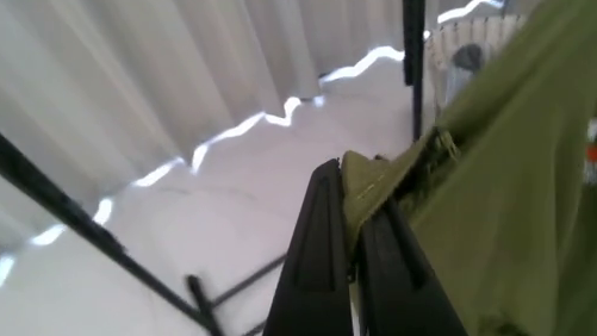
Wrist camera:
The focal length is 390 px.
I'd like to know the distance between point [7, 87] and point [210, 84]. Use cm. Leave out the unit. 60.4
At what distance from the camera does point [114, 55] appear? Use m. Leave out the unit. 1.186
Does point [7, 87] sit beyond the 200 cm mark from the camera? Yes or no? no
